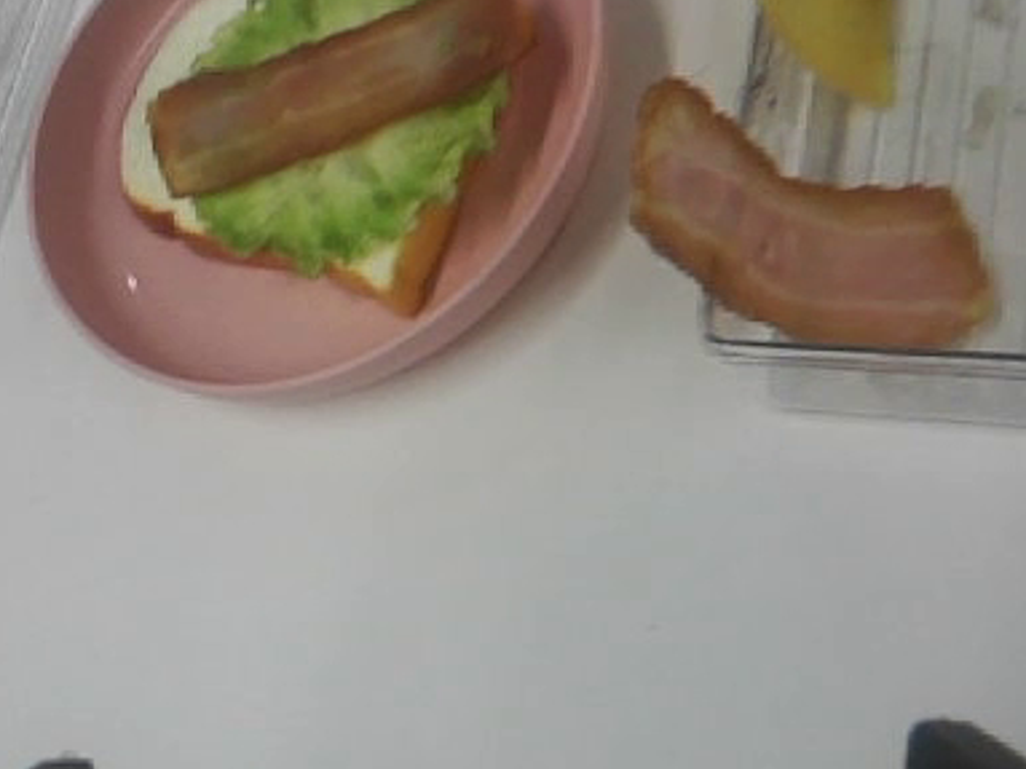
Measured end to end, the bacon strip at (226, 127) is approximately 12.7 cm.
